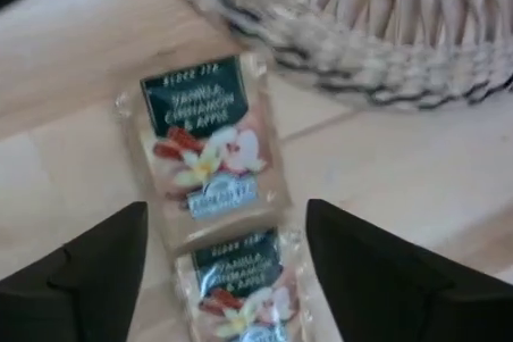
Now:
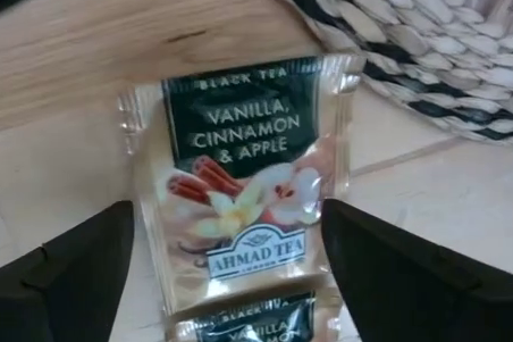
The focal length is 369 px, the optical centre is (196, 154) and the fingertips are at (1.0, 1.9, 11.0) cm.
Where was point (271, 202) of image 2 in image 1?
[225, 156]
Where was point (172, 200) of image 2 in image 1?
[157, 161]
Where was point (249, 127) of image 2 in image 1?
[200, 105]
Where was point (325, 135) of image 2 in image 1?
[253, 107]
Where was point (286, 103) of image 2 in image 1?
[222, 87]
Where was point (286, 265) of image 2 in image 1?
[246, 203]
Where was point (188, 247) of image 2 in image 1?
[173, 195]
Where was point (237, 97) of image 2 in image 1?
[190, 85]
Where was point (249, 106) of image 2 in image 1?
[199, 90]
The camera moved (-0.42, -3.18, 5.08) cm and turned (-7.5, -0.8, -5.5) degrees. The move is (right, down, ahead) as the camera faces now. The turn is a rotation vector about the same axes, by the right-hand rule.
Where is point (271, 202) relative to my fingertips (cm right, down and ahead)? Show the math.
Same point in image 1: (225, 156)
Lens distortion: small
Without the rotation = (225, 156) rotated by (7.5, 0.8, 5.5) degrees = (232, 111)
Parallax in y = 111 - 202 = -91 px
Pixels from centre = 111 - 154 = -43 px
Depth = (focal length * move down - pixels from centre * move ahead) / parallax = (369 * (-3.18) - (-43) * 5.08) / (-91) = (-1173.42 - (-218.44)) / (-91) = -954.98 / (-91) = 10.5 cm
Right of the camera = (x - centre x) * depth / focal length = (271 - 196) * 10.5 / 369 = 2.1 cm
Down from the camera = (y - centre y) * depth / focal length = (202 - 154) * 10.5 / 369 = 1.4 cm
Offset = (right, down, depth) - fingertips = (2.1, 1.4, 10.5) - (1.0, 1.9, 11.0) = (1.1, -0.5, -0.5) cm
Would the fingertips close on that exact spot? yes
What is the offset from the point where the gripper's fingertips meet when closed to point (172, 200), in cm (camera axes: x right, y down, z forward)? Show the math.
Same point in image 1: (157, 161)
Lens distortion: small
Without the rotation = (157, 161) rotated by (7.5, 0.8, 5.5) degrees = (164, 109)
Parallax in y = 109 - 200 = -91 px
Pixels from centre = 109 - 154 = -45 px
Depth = (focal length * move down - pixels from centre * move ahead) / parallax = (369 * (-3.18) - (-45) * 5.08) / (-91) = (-1173.42 - (-228.6)) / (-91) = -944.82 / (-91) = 10.4 cm
Right of the camera = (x - centre x) * depth / focal length = (172 - 196) * 10.4 / 369 = -0.7 cm
Down from the camera = (y - centre y) * depth / focal length = (200 - 154) * 10.4 / 369 = 1.3 cm
Offset = (right, down, depth) - fingertips = (-0.7, 1.3, 10.4) - (1.0, 1.9, 11.0) = (-1.7, -0.6, -0.6) cm
Would the fingertips close on that exact spot? yes
